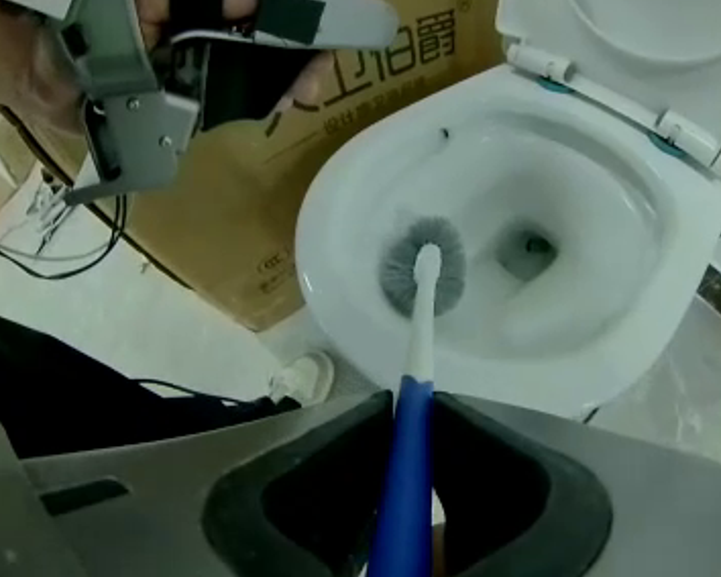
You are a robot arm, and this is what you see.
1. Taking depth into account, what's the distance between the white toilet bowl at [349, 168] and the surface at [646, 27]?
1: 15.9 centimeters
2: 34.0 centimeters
2
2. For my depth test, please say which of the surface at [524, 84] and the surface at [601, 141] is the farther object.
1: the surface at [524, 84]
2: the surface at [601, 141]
1
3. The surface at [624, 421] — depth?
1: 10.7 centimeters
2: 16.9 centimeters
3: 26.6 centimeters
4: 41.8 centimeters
4
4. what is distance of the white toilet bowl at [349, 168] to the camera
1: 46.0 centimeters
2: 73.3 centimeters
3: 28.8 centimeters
3
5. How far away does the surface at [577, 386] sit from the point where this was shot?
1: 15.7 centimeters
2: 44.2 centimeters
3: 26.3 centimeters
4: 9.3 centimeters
1
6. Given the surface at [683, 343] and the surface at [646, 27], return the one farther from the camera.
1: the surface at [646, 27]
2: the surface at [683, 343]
2
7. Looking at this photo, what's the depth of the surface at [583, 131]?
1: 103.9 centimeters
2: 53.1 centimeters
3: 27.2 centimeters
3
